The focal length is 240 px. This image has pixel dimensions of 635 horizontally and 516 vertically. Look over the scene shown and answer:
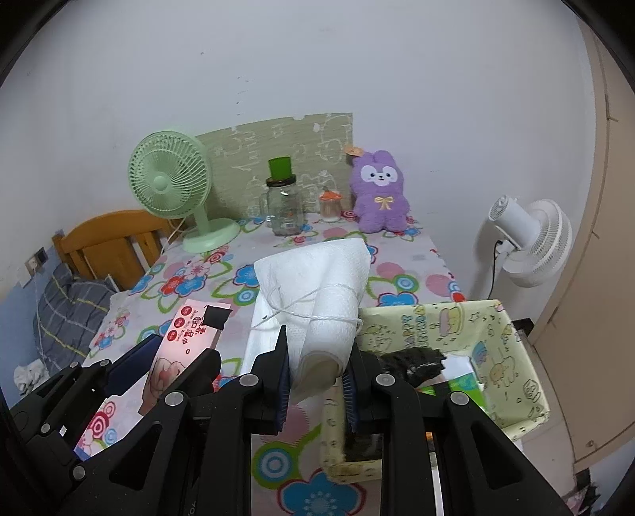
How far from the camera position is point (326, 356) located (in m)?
0.083

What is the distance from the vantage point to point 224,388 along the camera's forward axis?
0.234 feet

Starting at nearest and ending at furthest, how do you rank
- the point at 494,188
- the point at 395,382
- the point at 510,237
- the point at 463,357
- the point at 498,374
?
the point at 395,382, the point at 498,374, the point at 463,357, the point at 510,237, the point at 494,188

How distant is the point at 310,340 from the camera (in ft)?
0.283

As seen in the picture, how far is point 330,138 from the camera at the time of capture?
0.576 meters

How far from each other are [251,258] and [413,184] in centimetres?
48.8

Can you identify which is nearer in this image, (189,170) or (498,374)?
(498,374)

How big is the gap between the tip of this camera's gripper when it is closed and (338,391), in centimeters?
7.5

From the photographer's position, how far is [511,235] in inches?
20.37

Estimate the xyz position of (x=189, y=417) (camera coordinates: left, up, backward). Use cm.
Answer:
(4.1, -4.7, -6.1)

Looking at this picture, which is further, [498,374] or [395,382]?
[498,374]

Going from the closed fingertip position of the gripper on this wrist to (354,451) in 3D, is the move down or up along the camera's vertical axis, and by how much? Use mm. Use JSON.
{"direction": "down", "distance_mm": 115}

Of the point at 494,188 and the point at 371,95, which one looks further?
the point at 494,188

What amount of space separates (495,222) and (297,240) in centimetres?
54.8

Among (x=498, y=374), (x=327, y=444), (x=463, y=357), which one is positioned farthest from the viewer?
(x=463, y=357)

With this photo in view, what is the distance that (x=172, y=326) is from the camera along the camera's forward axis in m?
0.142

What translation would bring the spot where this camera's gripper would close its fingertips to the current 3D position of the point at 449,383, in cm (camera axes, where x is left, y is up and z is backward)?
(-12.8, -7.0, -6.3)

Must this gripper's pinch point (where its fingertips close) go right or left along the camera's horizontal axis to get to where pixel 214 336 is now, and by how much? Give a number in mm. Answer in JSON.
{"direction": "left", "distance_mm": 62}

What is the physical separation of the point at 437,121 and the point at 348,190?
0.336m

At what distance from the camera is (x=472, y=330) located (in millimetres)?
238

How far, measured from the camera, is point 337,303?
9.3 centimetres

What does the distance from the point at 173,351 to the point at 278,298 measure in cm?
8.0

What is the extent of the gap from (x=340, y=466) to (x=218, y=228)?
0.634 meters

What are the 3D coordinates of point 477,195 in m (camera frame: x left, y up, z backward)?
(-0.514, 0.244, -0.624)

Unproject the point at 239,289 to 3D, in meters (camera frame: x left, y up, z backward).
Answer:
(0.141, -0.032, -0.442)

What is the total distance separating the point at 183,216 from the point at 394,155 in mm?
565

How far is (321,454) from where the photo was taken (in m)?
0.133
